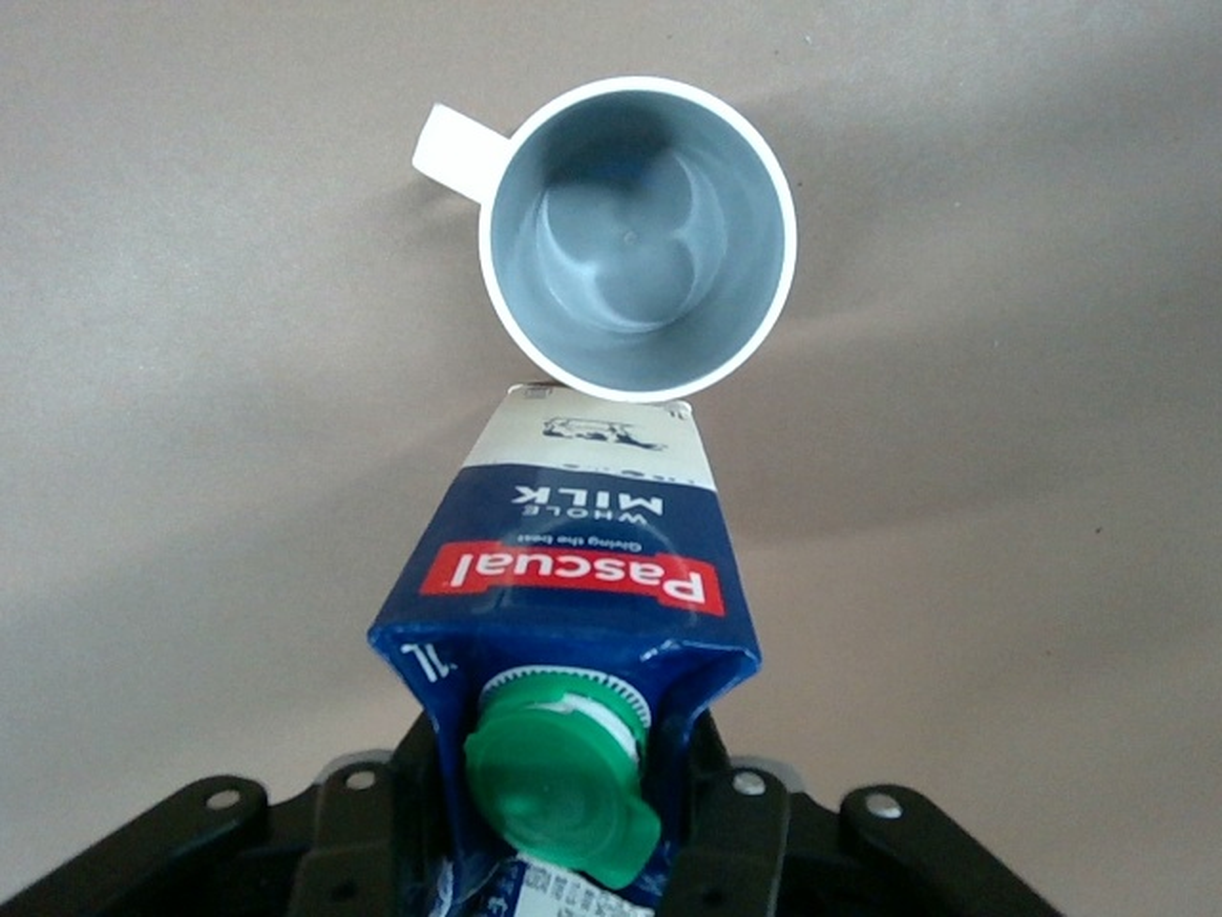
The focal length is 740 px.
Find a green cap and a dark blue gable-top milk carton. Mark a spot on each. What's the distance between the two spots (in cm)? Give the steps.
Green cap: pixel (558, 740), depth ≈ 11.7 cm
Dark blue gable-top milk carton: pixel (562, 621), depth ≈ 12.5 cm
Gap across the image ≈ 1.7 cm
Depth gap = 12.5 − 11.7 = 0.8 cm
Total distance = √(gap across the image² + depth gap²) = √(1.7² + 0.8²) = 1.9 cm
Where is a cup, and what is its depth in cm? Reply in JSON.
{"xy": [638, 228], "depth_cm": 28.0}
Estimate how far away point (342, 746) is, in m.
0.361
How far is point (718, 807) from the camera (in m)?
0.110
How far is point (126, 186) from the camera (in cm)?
27.6
